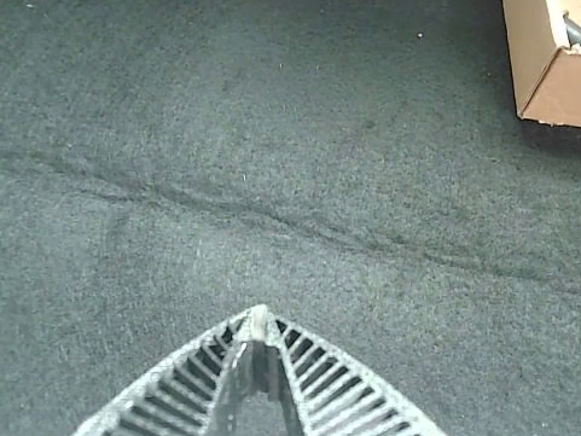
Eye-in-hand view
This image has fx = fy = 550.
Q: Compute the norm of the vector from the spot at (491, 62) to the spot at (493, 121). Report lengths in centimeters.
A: Close to 3.7cm.
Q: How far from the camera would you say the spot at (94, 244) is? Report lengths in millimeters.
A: Depth: 196mm.
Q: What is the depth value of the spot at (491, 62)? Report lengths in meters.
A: Around 0.258m.
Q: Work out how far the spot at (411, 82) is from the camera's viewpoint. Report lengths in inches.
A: Close to 9.8in.
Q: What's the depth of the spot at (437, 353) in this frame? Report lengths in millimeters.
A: Around 185mm.
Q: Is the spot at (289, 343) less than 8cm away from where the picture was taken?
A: No
